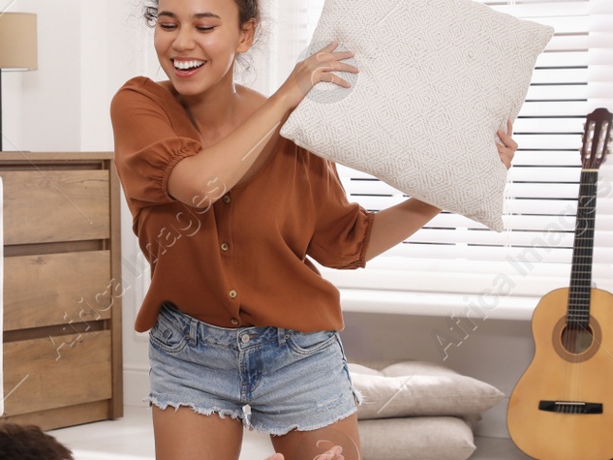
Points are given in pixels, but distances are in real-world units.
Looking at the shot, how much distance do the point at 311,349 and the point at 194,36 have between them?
55 cm

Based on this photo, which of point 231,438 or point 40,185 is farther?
point 40,185

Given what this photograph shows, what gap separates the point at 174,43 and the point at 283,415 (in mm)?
642

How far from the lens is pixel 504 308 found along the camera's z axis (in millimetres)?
3875

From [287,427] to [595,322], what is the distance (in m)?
1.60

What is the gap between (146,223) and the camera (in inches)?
84.4

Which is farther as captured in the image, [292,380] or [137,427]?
[137,427]

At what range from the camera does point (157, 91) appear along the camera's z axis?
2232 millimetres

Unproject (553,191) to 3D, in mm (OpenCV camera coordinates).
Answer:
(713, -111, 3979)

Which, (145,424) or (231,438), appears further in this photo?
(145,424)

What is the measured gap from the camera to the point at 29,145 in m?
4.46

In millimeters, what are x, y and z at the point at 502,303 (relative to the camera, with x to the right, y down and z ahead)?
(562, 215, 3933)

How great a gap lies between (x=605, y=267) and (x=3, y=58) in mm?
1923

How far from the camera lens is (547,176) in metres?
3.99

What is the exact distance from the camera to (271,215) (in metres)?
2.20

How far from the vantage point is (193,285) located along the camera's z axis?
7.18 ft

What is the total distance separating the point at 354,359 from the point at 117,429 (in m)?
0.78

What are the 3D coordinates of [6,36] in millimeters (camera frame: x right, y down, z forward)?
(-942, -612, 4087)

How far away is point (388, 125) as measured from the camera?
6.90 feet

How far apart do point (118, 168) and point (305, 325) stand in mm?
405

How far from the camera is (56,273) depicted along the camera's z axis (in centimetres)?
386
